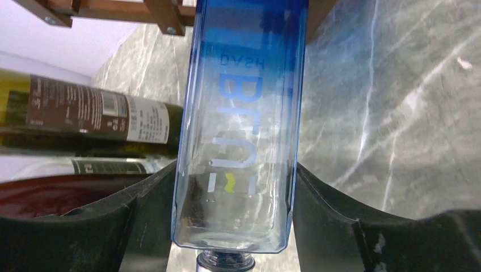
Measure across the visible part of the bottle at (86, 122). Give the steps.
Actual span: about 6.9 cm
Opposite edges: (81, 156), (92, 88)
Apparent span = sqrt((92 - 81)^2 + (156 - 88)^2) = 69 px
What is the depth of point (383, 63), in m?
0.167
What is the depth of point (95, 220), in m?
0.061
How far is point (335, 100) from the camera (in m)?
0.188
